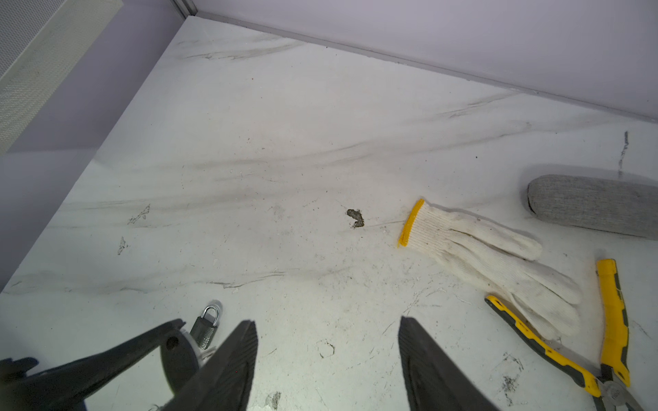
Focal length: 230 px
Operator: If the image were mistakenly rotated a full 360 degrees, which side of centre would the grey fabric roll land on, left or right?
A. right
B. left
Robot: A
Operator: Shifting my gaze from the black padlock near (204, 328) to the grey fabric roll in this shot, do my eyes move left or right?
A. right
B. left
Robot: A
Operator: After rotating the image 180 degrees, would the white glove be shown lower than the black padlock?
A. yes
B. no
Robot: A
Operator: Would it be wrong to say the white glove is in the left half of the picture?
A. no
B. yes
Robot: B
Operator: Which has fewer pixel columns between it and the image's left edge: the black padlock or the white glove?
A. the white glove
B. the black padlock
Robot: B
